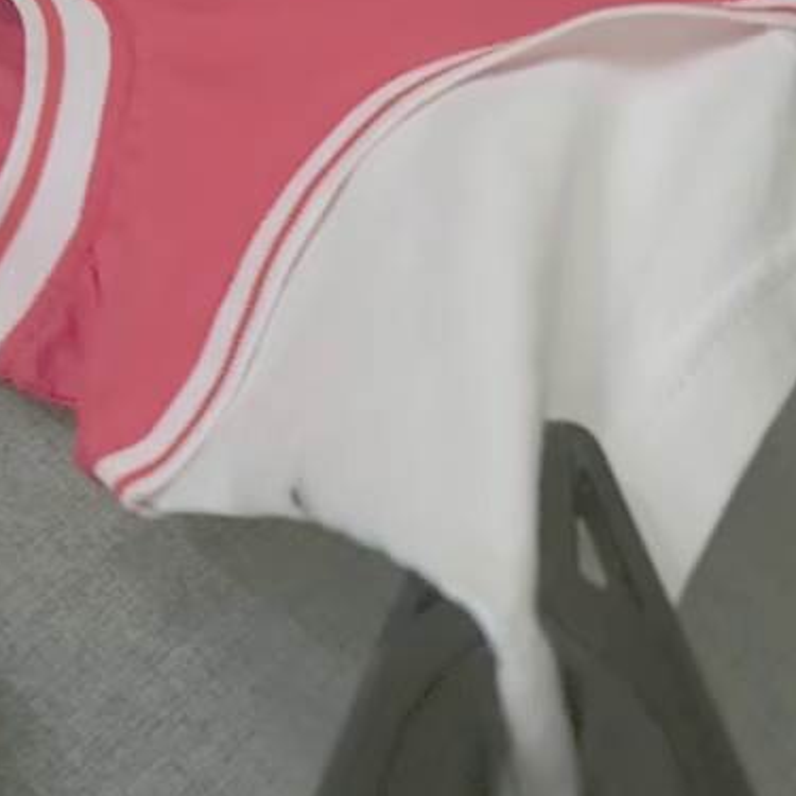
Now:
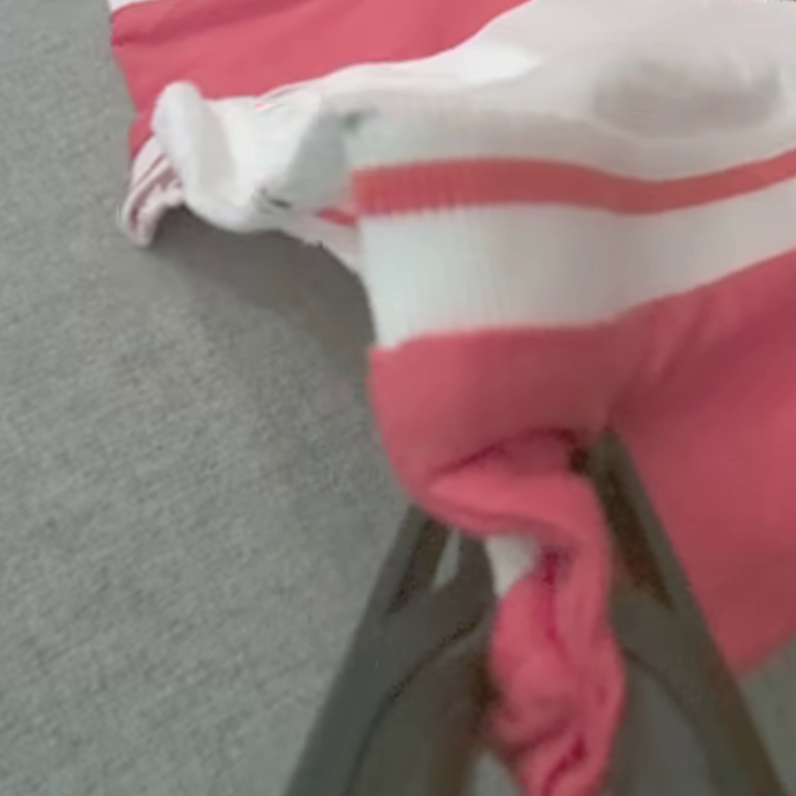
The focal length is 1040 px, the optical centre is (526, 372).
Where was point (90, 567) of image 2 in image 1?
[165, 580]
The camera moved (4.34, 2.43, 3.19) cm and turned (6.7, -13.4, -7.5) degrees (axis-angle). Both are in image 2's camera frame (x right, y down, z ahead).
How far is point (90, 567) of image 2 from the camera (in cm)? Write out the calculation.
In image 1: (165, 580)
Lens distortion: small
Corrected for the turn = (165, 580) rotated by (-6.7, 13.4, 7.5) degrees = (384, 662)
Shift in x = 384 - 90 = 294 px
Pixels from centre = 384 - 526 = -142 px
Depth = (focal length × move right - pixels from centre × move ahead) / shift = (1040 × 4.34 - (-142) × 3.19) / 294 = (4513.6 - (-452.98)) / 294 = 4966.58 / 294 = 16.9 cm
